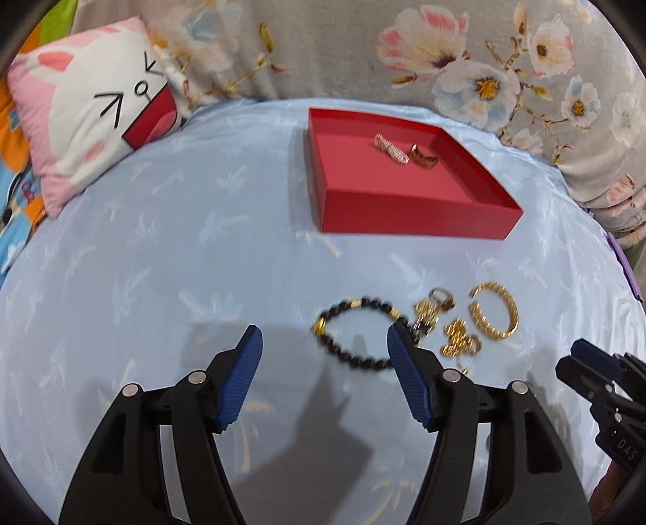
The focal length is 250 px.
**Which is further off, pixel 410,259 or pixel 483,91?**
Pixel 483,91

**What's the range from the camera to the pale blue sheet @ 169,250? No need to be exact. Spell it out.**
Nineteen centimetres

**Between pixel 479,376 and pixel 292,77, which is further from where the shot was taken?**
Pixel 292,77

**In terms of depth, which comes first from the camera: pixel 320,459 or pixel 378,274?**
Pixel 320,459

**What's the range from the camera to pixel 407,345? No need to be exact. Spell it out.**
Nine centimetres

